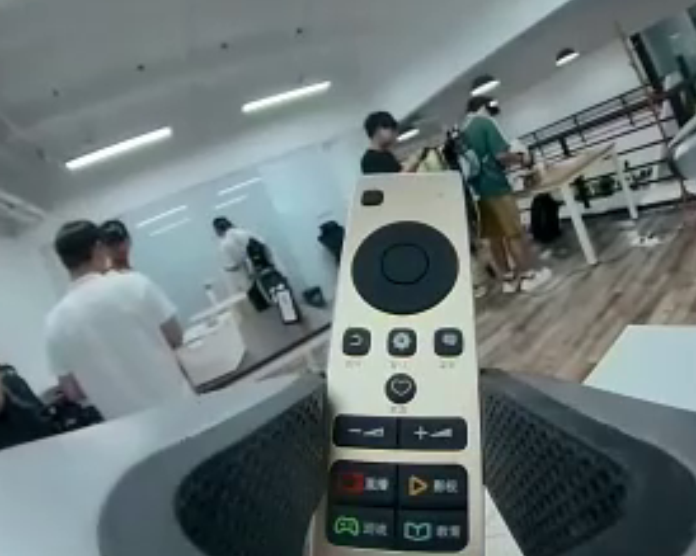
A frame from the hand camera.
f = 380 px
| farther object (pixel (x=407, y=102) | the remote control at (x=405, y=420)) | Pixel (x=407, y=102) |
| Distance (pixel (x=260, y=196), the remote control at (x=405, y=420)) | 5.86 meters |
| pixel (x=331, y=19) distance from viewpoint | 4.46 meters |
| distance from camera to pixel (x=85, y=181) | 4.73 meters |
